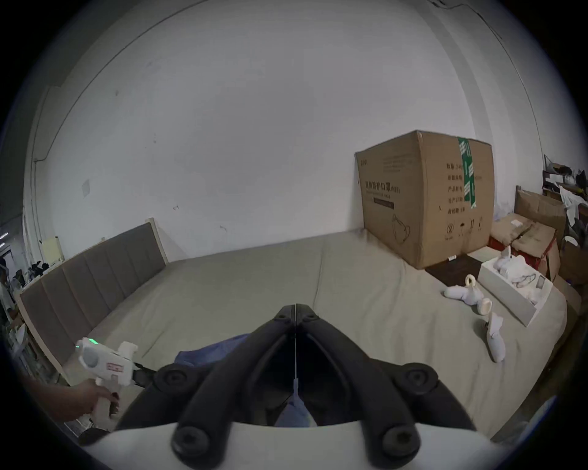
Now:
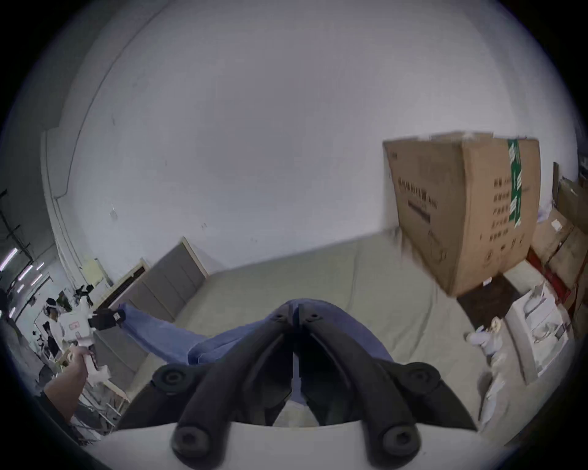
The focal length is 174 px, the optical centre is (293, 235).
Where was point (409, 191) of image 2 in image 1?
[375, 188]
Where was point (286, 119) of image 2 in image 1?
[276, 120]
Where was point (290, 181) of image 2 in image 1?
[268, 174]
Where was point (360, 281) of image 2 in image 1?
[329, 263]
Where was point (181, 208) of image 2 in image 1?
[157, 187]
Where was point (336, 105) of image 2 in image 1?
[320, 116]
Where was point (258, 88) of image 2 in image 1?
[259, 91]
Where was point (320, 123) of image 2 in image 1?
[304, 128]
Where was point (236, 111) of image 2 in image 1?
[234, 106]
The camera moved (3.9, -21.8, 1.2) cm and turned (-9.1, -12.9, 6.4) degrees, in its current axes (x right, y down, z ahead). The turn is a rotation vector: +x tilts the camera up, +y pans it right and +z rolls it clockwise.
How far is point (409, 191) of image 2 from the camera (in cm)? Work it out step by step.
In image 1: (375, 188)
Lens distortion: too large to triangulate
Depth by eye ~ 64.4 cm
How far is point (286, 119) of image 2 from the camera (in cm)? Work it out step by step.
In image 1: (276, 120)
Lens distortion: too large to triangulate
Depth by eye ~ 78.4 cm
